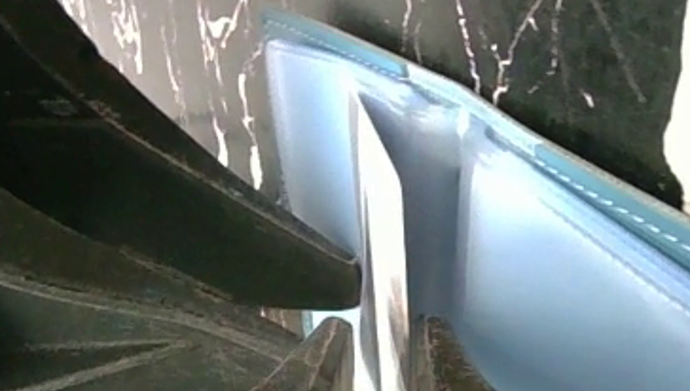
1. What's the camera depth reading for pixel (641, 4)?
10.9cm
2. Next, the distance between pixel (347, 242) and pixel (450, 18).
6.9cm
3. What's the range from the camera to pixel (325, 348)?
13.0cm
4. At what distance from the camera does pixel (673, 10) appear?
10.5cm
